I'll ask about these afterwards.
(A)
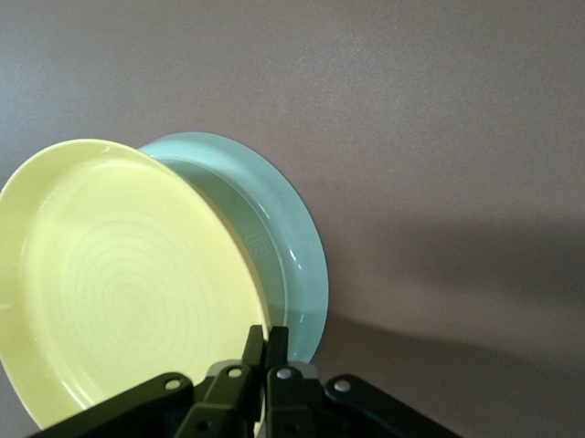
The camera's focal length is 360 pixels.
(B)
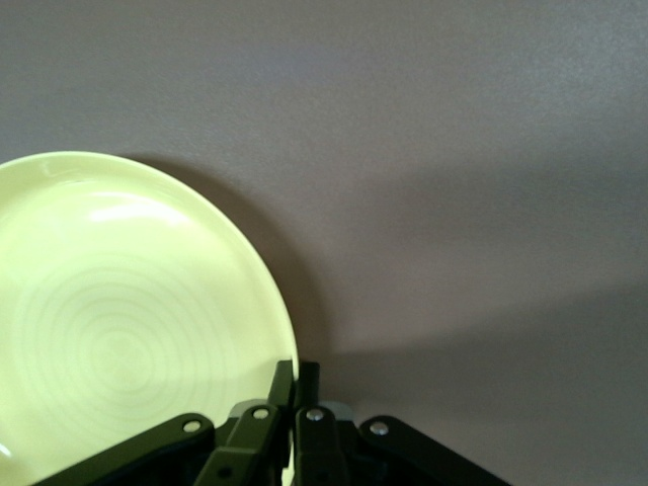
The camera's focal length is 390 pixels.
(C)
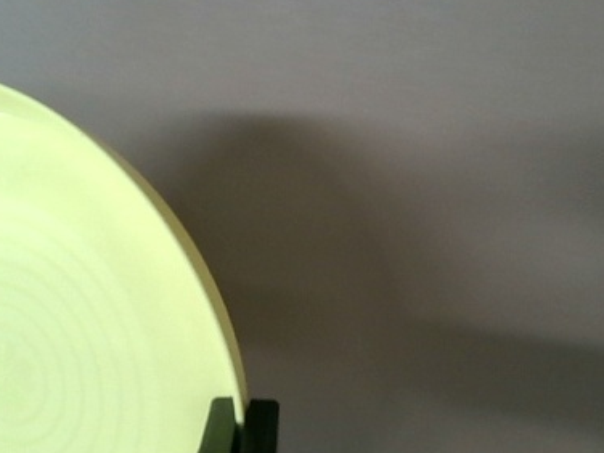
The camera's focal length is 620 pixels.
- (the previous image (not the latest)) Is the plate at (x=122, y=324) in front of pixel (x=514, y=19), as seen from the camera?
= no
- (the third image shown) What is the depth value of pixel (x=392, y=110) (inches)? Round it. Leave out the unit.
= 9
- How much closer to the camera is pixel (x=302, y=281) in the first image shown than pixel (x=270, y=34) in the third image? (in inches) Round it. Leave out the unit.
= 2
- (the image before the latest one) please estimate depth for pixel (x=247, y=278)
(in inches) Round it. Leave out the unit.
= 6
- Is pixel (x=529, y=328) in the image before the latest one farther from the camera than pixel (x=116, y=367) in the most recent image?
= no
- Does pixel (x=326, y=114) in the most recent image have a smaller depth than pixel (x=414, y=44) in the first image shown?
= no
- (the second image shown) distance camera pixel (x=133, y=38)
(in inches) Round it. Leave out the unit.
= 6
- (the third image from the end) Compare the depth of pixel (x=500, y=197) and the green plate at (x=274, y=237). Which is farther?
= green plate at (x=274, y=237)
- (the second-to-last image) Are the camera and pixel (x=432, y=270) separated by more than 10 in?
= no
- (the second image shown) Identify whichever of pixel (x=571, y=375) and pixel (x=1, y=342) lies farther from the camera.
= pixel (x=1, y=342)
